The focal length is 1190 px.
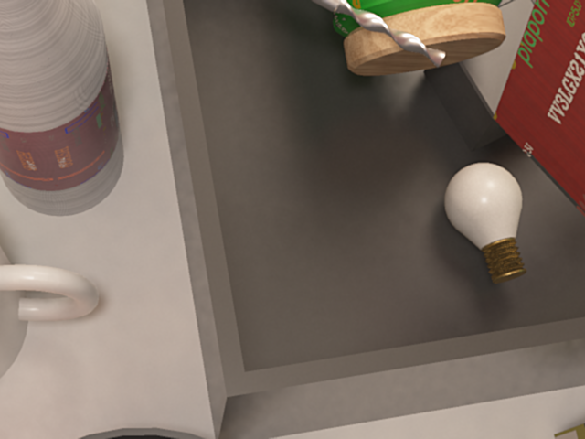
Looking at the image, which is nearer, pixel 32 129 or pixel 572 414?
pixel 32 129

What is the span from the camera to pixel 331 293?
56.2 cm

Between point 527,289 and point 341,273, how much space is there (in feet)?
0.294

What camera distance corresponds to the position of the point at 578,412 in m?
0.558

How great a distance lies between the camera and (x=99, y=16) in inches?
17.44

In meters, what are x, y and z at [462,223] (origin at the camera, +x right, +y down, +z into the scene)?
(0.078, 0.002, 0.552)

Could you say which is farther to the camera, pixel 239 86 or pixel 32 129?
pixel 239 86

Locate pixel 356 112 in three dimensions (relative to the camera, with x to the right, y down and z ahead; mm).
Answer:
(32, -53, 588)

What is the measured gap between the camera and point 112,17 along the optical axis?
0.595 m

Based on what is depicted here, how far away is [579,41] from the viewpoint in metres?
0.383

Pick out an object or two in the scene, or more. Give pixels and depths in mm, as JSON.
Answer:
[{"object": "bulb", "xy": [488, 216], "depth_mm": 545}, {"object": "jar", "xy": [429, 25], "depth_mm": 485}]

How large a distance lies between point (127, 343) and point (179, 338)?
0.079ft

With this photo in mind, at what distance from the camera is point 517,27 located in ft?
1.822

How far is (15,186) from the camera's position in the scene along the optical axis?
0.535 meters

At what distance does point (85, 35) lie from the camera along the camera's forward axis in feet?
1.406

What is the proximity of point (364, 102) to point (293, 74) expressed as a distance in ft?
0.124

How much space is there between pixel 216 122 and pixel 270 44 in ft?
0.163
